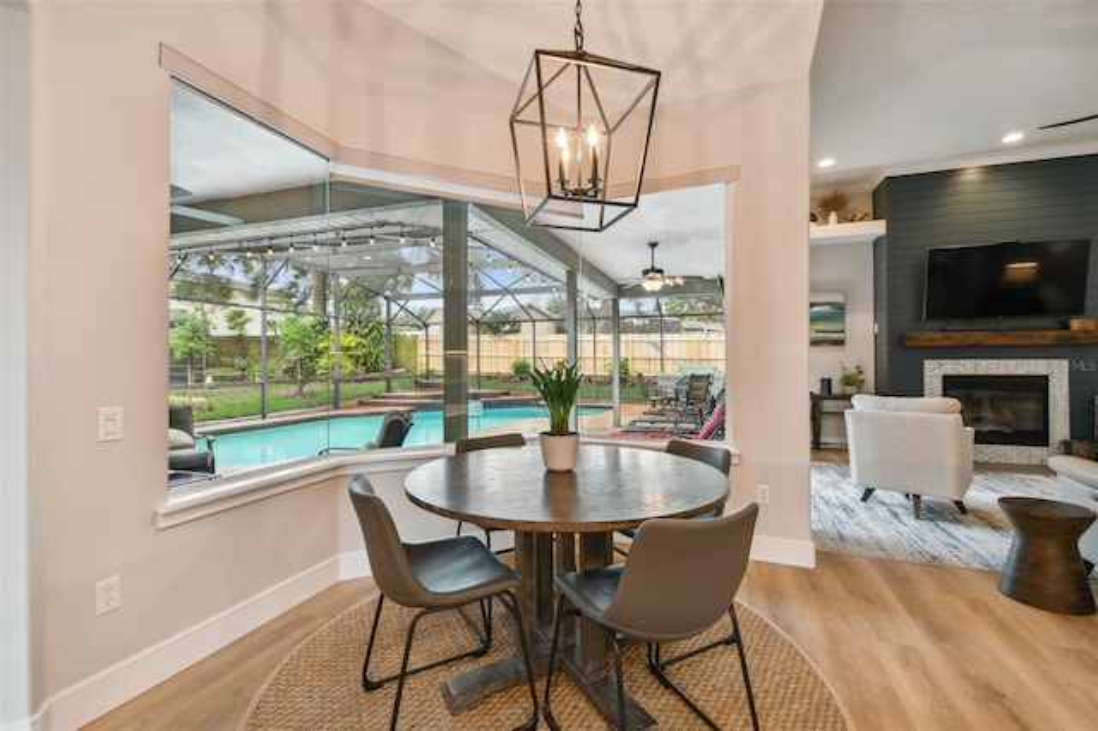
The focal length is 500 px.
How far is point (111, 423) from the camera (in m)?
1.853
